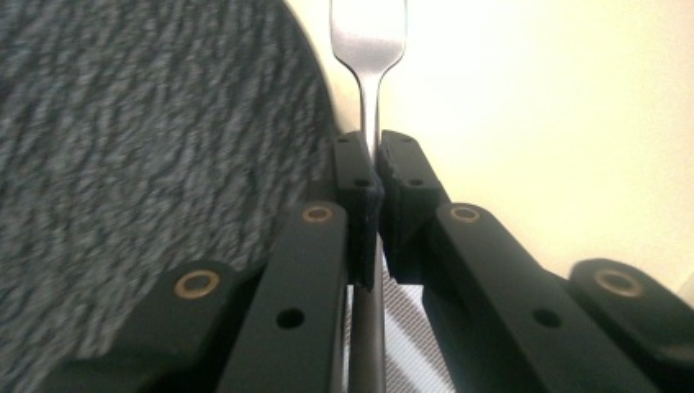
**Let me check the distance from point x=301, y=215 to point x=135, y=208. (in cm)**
About 8.5 cm apart.

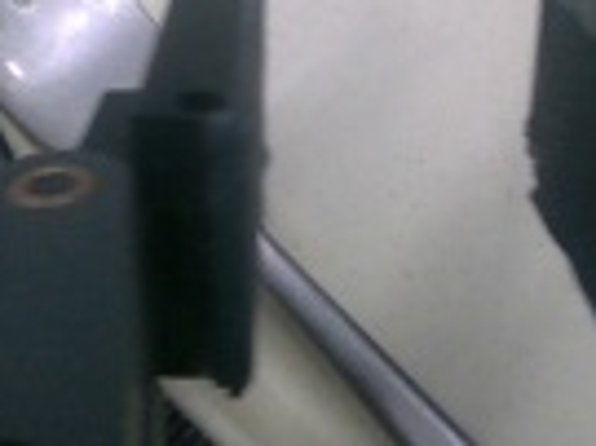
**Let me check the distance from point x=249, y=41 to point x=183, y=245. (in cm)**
About 2.2 cm apart.

